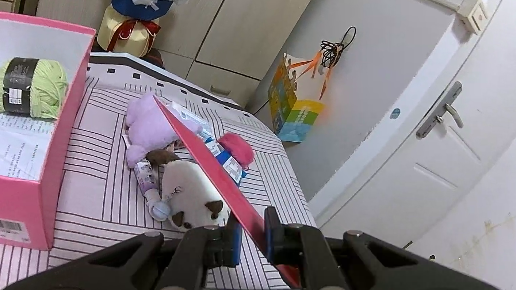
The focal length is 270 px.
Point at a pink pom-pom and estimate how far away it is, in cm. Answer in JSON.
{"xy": [232, 142], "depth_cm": 43.8}
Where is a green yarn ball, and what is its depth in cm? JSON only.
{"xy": [50, 79], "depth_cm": 26.3}
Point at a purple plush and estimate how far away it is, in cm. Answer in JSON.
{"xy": [151, 132], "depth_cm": 33.7}
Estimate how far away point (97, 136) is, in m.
0.340
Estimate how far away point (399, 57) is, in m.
0.659
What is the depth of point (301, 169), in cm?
93.3
